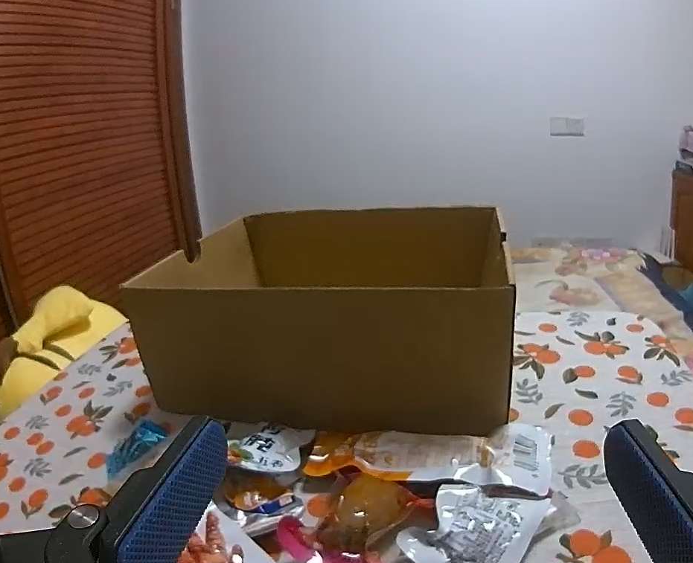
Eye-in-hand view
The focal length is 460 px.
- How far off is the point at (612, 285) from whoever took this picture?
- By my estimate, the point at (612, 285) is 1.169 metres from the camera.
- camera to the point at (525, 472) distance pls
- The point at (525, 472) has a depth from the camera of 0.241 metres.
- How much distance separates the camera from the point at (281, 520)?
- The point at (281, 520) lies at roughly 0.231 metres from the camera.
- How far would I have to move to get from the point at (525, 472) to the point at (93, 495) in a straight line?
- The distance of the point at (525, 472) from the point at (93, 495) is about 0.311 metres.
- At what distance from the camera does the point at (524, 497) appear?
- The estimated depth of the point at (524, 497) from the camera is 0.231 metres.
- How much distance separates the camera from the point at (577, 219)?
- Measured from the camera, the point at (577, 219) is 2.057 metres away.
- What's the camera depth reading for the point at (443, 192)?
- The estimated depth of the point at (443, 192) from the camera is 2.163 metres.
